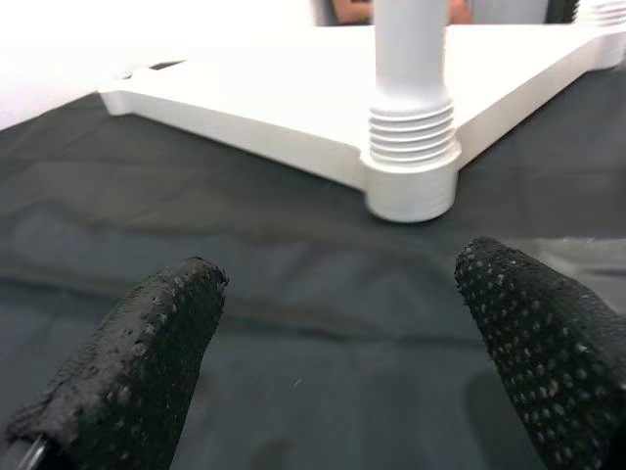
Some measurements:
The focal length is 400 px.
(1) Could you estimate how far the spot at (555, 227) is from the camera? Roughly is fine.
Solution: ~21 cm
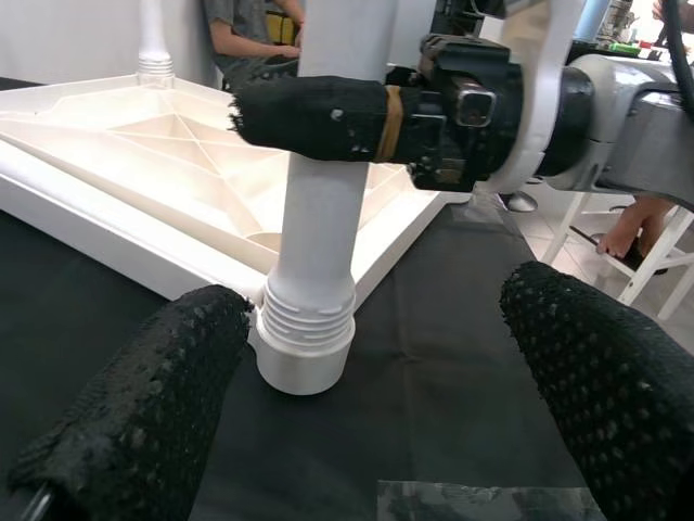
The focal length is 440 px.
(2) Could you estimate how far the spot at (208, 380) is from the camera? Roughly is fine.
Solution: ~8 cm
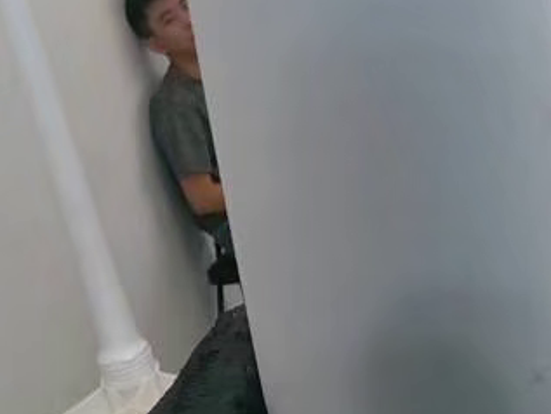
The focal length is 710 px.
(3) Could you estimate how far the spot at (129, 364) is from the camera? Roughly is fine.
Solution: ~60 cm
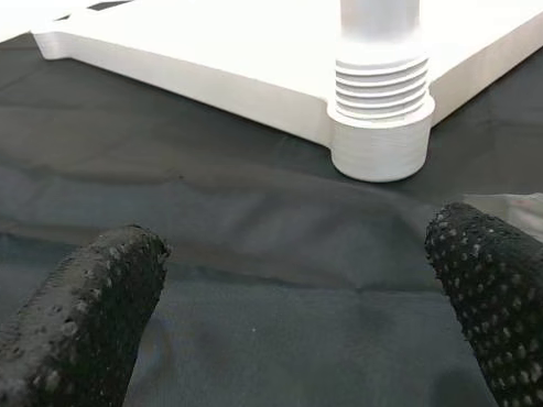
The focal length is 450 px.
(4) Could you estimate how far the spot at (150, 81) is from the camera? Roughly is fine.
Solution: ~40 cm
